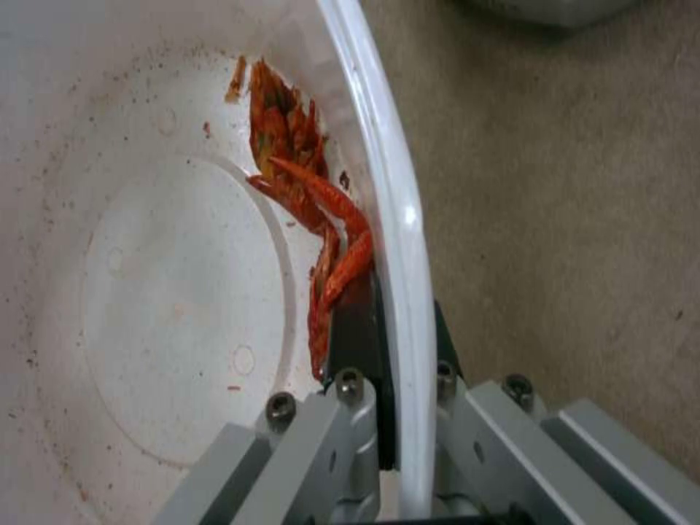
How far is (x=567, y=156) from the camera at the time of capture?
1.983 ft

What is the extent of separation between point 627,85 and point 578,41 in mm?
94

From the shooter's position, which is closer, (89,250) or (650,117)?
(89,250)

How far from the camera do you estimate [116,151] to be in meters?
0.182

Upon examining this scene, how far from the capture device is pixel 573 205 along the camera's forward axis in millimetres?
603

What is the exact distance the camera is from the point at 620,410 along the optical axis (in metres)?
0.562

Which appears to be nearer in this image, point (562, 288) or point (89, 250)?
point (89, 250)

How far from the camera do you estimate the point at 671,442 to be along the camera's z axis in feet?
1.748

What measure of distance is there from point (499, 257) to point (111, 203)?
0.616 meters

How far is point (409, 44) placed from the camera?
697mm

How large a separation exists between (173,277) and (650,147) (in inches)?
27.21

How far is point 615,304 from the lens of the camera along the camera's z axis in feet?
1.885

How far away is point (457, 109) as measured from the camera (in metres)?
0.673

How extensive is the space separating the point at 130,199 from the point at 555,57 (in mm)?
679

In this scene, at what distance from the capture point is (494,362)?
0.663 m

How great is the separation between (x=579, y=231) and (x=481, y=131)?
0.212 m

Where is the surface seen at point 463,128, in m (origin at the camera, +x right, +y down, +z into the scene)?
(0.213, -0.193, 0.671)

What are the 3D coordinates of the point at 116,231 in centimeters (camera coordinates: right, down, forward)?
(-12.5, -1.3, 18.7)

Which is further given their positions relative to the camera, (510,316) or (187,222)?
(510,316)

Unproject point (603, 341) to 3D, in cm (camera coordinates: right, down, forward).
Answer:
(41.4, 9.5, 57.9)
